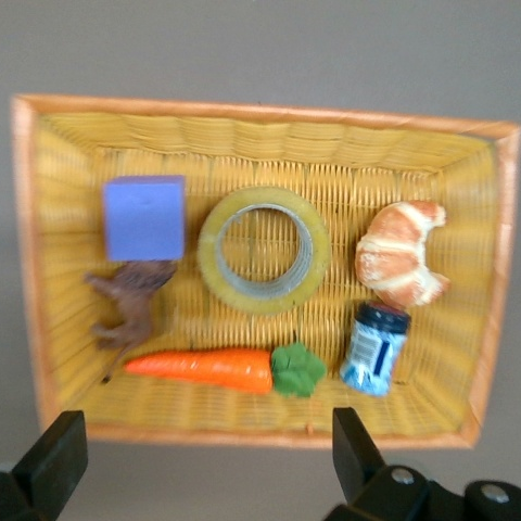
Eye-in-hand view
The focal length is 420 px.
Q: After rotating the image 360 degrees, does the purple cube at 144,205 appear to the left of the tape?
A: Yes.
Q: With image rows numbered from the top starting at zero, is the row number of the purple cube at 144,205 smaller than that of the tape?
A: Yes.
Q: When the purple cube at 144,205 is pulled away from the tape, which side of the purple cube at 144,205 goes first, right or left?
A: Left.
